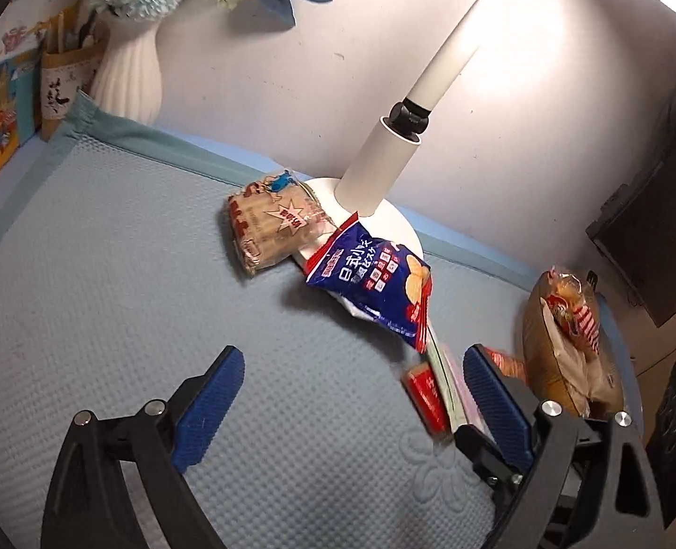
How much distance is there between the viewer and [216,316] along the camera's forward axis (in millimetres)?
193

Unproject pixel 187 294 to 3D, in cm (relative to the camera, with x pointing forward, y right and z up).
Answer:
(19.1, -11.0, -1.5)

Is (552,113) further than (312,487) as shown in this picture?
Yes

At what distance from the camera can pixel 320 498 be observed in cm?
14.5

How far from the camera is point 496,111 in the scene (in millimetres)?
277

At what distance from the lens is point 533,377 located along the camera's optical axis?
0.252 meters

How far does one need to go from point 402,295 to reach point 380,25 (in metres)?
0.272

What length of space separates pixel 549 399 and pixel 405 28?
1.371 ft

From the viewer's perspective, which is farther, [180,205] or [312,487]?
[180,205]

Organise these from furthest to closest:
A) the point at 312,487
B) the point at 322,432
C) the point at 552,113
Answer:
the point at 552,113, the point at 322,432, the point at 312,487

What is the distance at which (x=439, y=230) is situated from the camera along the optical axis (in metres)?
0.402

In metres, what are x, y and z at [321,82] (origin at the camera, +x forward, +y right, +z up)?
(0.270, -0.021, 0.212)

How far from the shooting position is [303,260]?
24.1cm

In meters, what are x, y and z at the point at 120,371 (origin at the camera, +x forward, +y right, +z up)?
(0.139, -0.139, -0.062)

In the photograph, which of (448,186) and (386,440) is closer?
(386,440)

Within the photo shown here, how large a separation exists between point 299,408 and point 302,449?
1.12 inches

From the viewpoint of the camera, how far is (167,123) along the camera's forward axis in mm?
289

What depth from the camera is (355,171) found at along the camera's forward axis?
0.896ft

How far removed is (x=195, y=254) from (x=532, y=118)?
41.5 centimetres

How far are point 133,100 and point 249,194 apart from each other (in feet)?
0.579

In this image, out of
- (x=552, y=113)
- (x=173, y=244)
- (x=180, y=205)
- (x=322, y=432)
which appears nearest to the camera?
(x=322, y=432)

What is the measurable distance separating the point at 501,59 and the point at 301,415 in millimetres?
402

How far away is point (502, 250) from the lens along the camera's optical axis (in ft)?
1.518
